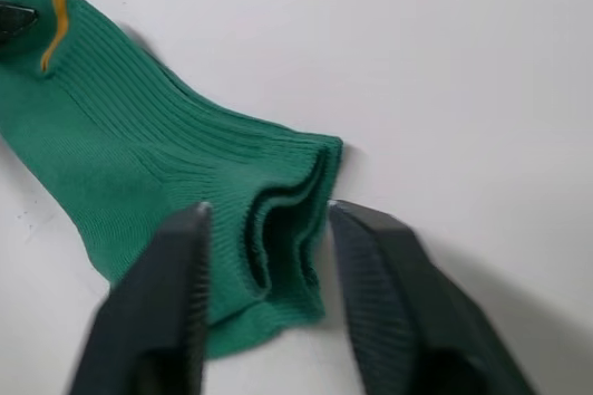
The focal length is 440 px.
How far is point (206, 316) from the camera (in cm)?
7.7
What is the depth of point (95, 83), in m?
0.20
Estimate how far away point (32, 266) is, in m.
0.20
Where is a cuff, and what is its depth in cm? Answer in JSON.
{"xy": [287, 219], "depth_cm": 13.1}
